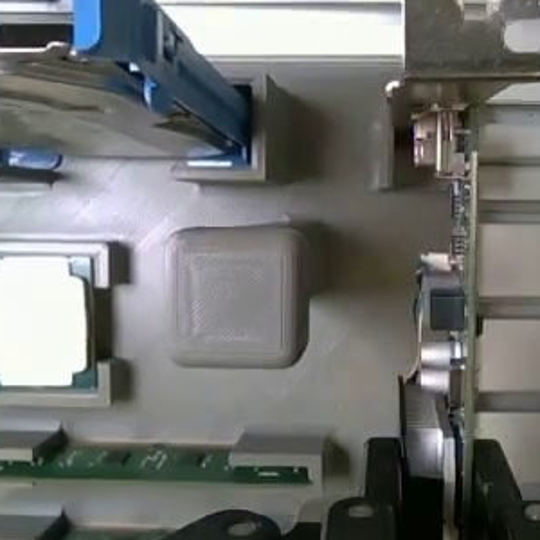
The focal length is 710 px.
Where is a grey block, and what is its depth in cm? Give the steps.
Position in the image: (236, 281)
Opposite edges: (238, 227), (238, 368)
Apparent size = 368 - 227 = 141 px
Physical size ≈ 2.9 cm
Depth = focal length × physical size / apparent size = 710 × 2.9 / 141 = 14.6 cm
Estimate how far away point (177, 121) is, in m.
0.20
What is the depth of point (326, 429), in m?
0.29
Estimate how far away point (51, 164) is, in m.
0.28
